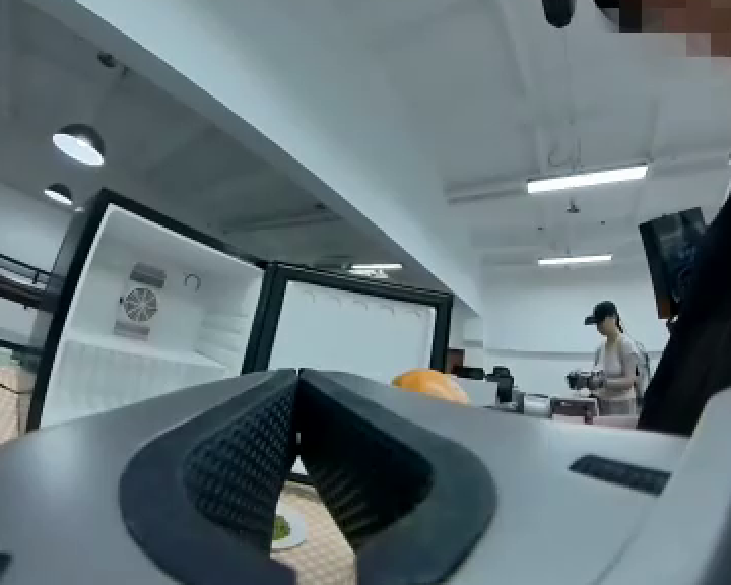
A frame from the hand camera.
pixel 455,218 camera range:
186.4 in
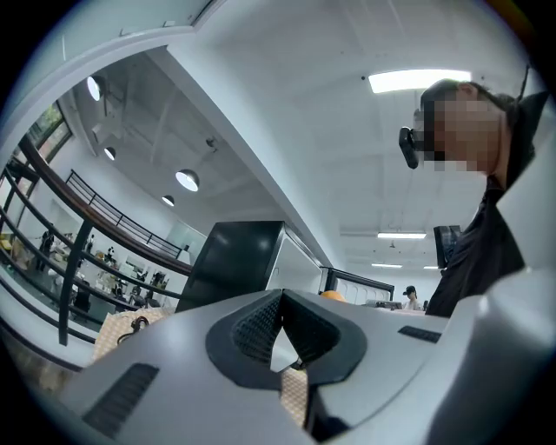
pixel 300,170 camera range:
82.7 in
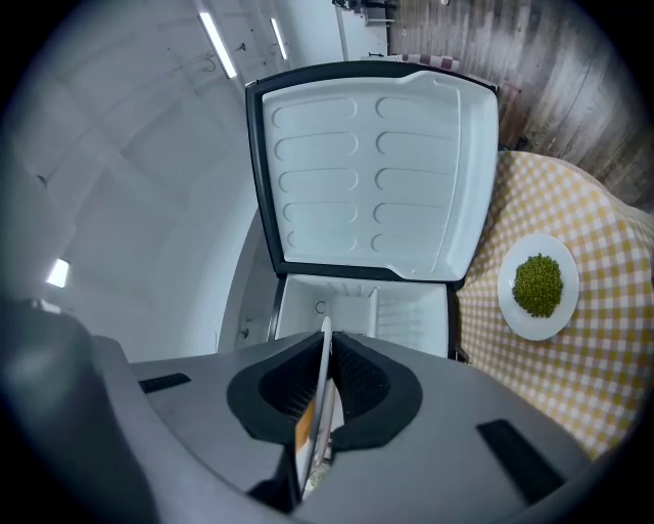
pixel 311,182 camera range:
10.3 in
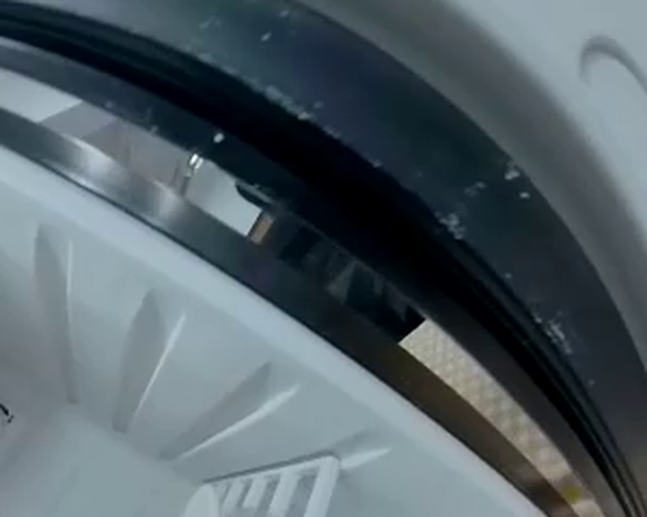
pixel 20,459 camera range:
5.3 in
